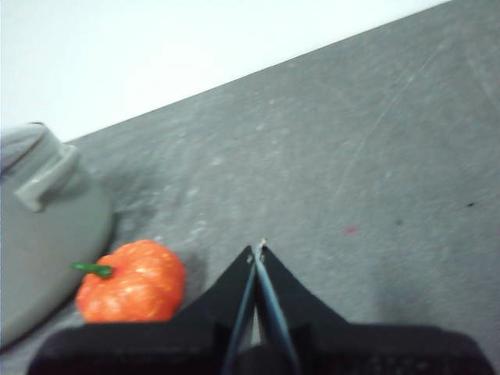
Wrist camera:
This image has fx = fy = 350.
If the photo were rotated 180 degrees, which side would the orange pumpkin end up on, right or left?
right

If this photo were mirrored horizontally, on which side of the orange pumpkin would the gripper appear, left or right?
left

